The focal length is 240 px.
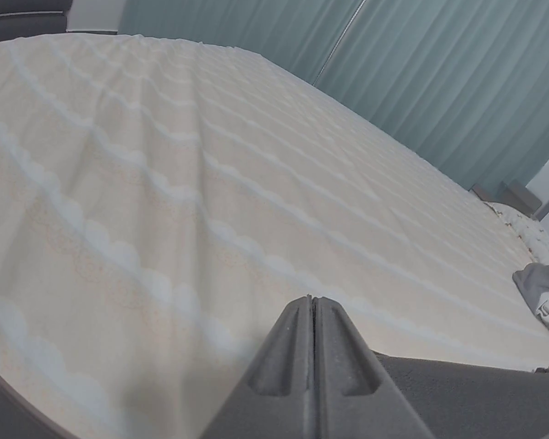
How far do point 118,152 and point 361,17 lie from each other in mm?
1481

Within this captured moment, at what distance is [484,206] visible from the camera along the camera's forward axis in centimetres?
98.3

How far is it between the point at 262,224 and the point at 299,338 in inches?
6.20

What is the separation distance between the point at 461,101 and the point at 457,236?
1.231 m

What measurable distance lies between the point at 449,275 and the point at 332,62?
4.455ft

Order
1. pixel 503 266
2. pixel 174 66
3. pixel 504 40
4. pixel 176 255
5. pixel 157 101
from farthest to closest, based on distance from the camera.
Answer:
pixel 504 40, pixel 503 266, pixel 174 66, pixel 157 101, pixel 176 255

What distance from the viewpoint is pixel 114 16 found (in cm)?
148.0

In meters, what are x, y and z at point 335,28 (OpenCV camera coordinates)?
(0.327, -1.103, 1.072)

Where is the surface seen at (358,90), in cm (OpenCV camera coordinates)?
(49.8, -77.8, 124.0)

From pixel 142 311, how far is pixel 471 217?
0.915 m

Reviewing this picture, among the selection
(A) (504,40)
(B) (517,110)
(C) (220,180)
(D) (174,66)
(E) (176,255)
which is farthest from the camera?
(B) (517,110)

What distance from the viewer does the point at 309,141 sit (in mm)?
430

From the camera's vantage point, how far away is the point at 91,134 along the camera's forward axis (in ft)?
0.642

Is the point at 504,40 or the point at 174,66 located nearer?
the point at 174,66

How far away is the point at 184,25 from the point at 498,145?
239.3 cm

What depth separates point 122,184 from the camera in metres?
0.179

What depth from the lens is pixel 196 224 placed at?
18.5 cm

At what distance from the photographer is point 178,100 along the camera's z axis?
312 millimetres

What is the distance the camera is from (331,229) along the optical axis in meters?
0.268

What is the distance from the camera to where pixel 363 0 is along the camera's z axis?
93.2 cm

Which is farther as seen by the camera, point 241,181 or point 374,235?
point 374,235

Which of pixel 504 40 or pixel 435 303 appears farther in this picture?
pixel 504 40

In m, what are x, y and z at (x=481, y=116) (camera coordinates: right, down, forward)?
(1.316, -0.627, 1.069)
